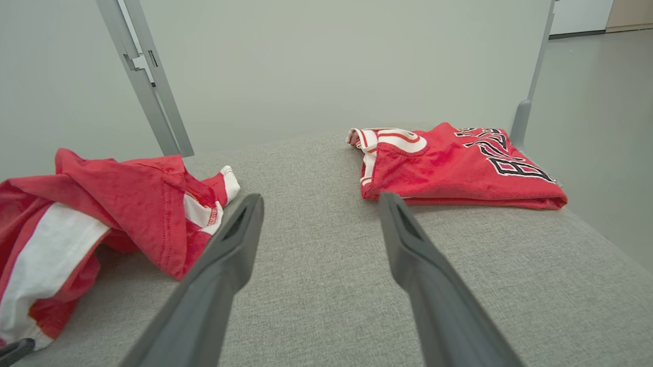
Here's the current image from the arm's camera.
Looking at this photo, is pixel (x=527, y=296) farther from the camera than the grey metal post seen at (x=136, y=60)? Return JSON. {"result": false}
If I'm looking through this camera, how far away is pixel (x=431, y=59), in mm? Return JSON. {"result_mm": 751}
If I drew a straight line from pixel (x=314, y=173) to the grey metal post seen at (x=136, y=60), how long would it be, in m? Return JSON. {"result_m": 0.539}
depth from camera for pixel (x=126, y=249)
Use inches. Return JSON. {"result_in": 9.7}
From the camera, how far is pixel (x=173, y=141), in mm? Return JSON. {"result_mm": 723}
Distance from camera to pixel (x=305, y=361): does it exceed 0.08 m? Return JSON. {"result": true}
